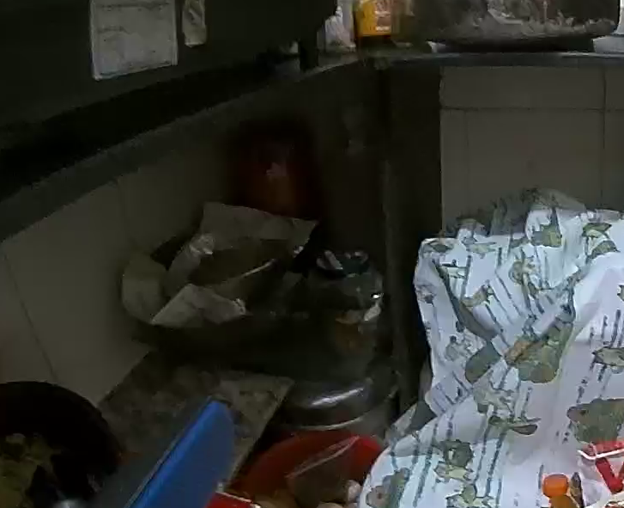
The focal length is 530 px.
Of the spot at pixel column 95, row 36 and the spot at pixel column 104, row 502, the one in front from the camera's view is the spot at pixel column 104, row 502.
